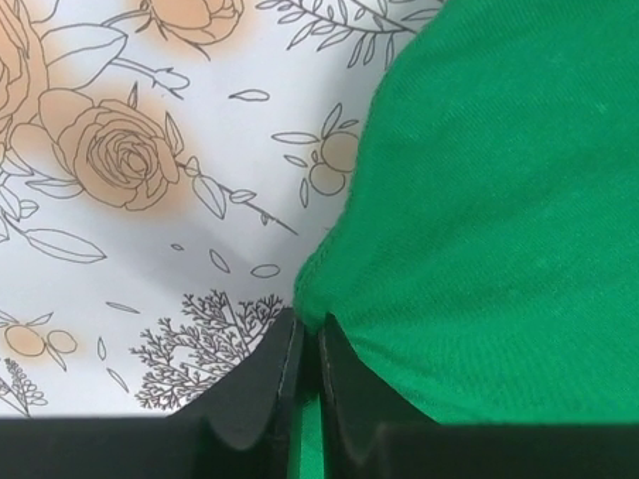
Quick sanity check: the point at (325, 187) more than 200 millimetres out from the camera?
No
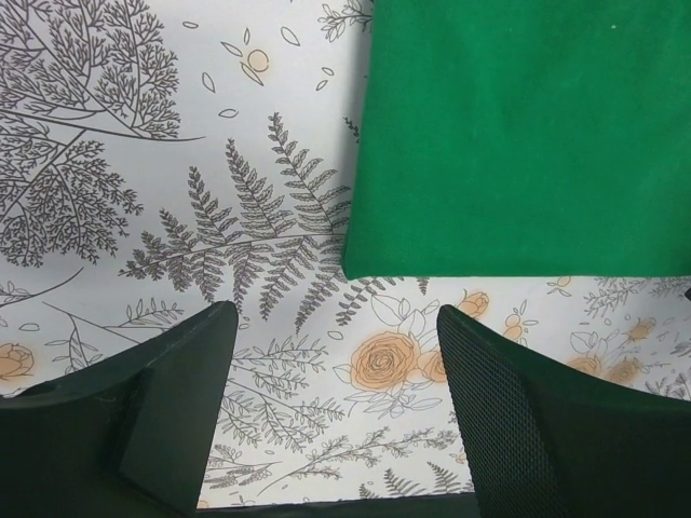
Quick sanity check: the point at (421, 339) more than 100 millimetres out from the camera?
Yes
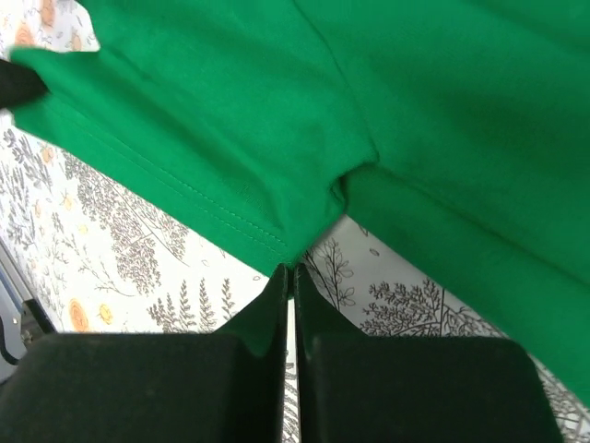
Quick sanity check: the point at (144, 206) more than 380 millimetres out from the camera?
No
